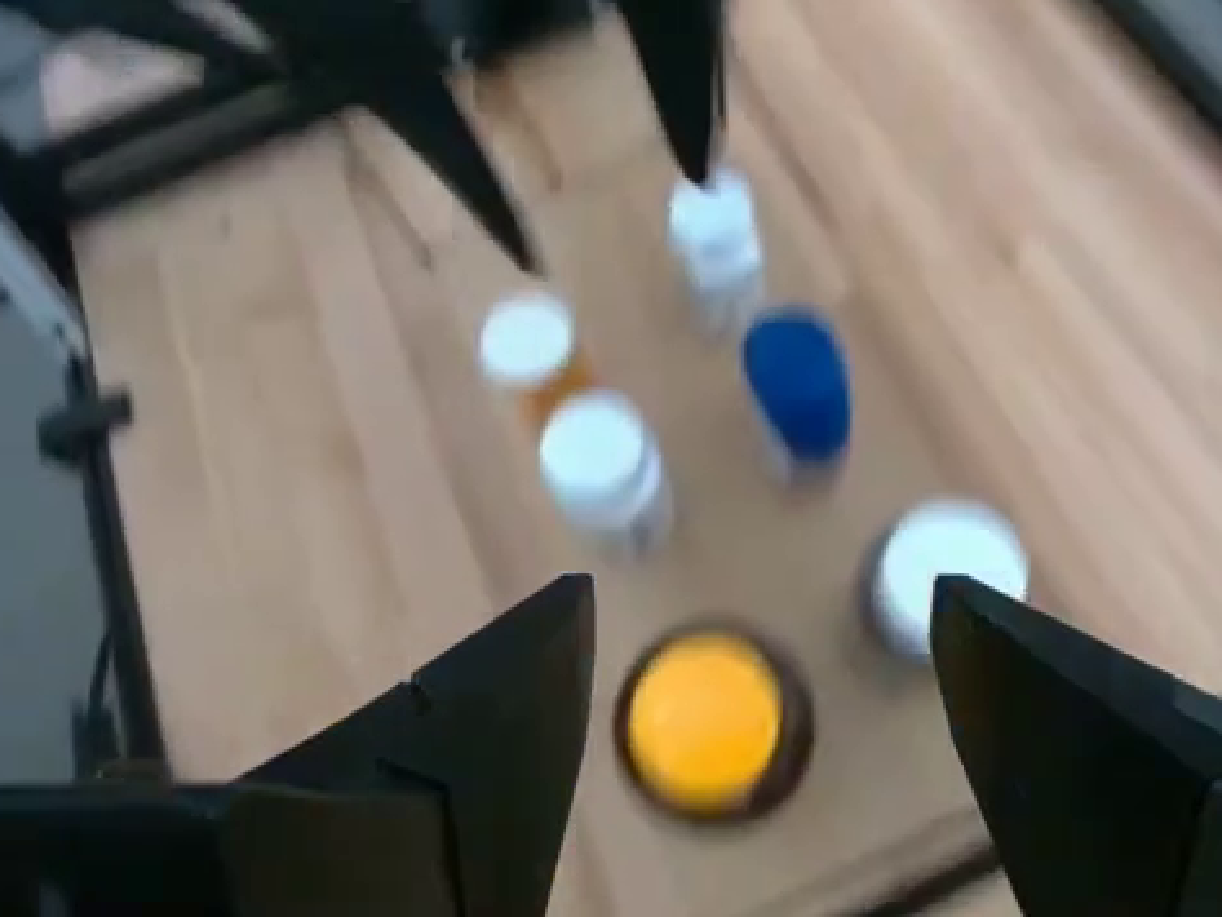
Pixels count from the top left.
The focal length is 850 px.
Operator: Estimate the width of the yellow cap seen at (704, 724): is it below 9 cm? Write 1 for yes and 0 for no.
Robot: 1
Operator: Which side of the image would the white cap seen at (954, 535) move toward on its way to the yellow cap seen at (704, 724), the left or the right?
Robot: Left
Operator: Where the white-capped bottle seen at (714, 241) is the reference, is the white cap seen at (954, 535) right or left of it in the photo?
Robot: Right
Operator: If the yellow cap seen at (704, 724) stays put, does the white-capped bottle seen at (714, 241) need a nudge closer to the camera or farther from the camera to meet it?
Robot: Closer
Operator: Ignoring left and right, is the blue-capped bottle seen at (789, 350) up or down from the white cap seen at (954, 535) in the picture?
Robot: Up
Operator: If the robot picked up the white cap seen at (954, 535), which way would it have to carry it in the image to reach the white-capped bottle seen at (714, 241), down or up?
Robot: Up
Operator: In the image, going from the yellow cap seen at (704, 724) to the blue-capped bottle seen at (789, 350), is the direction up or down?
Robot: Up
